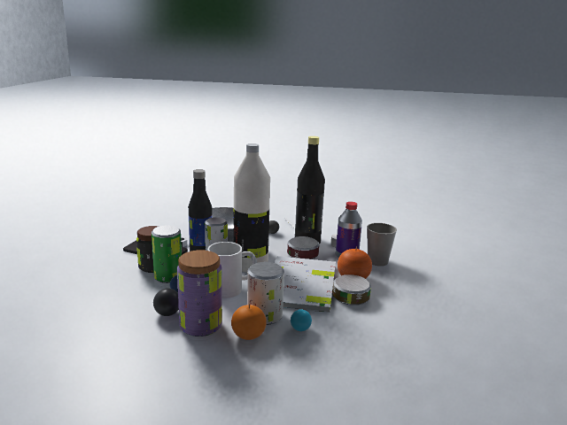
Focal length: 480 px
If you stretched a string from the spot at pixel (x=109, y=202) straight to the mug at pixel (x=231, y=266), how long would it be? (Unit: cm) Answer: I'd say 76.4 centimeters.
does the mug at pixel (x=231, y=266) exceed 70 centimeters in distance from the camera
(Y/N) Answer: Y.
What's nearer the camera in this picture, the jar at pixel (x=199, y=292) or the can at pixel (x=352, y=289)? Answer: Pretty sure it's the jar.
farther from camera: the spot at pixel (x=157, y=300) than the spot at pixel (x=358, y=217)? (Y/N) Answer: N.
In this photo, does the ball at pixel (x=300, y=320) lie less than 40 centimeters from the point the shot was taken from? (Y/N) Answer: N.
